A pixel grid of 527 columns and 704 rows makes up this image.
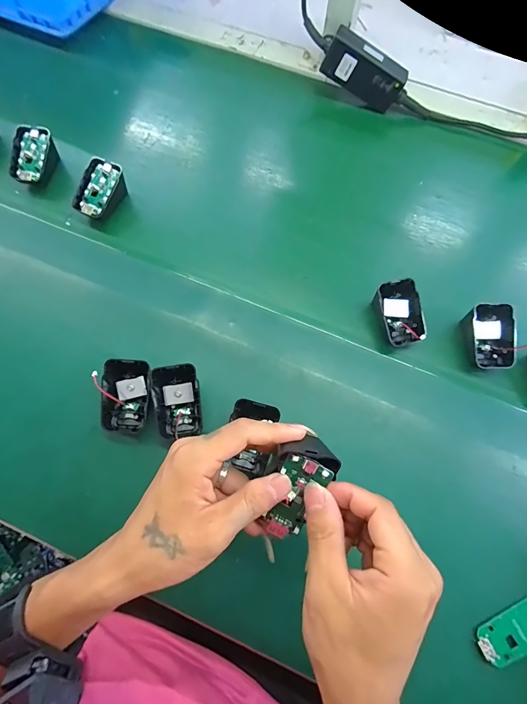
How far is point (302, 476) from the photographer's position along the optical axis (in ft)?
0.774

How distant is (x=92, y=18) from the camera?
59.1 centimetres

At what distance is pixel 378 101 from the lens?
0.522 m

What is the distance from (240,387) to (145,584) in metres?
0.191

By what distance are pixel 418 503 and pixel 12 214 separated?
571 mm

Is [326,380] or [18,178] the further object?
[18,178]

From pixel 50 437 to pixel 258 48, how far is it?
0.651 meters

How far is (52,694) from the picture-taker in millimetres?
210

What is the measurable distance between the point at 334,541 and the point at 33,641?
206 millimetres

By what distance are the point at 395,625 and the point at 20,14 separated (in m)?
0.890

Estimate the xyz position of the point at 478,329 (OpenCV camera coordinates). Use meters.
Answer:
(0.238, -0.025, 0.394)

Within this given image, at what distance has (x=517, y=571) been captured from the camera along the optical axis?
33.1cm

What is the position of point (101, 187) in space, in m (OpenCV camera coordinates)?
(-0.198, -0.200, 0.436)

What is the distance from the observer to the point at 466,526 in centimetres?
34.2

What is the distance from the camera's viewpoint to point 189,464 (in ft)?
0.718

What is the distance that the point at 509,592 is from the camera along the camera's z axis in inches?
12.79

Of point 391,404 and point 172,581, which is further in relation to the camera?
point 391,404

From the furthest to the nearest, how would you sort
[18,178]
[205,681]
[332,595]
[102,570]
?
[18,178] → [205,681] → [102,570] → [332,595]

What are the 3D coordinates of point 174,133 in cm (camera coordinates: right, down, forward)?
(-12.8, -31.2, 50.9)

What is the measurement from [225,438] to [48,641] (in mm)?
175

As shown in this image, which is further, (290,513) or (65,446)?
(65,446)

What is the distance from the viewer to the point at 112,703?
0.326 metres

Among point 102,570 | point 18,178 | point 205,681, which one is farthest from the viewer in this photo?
point 18,178
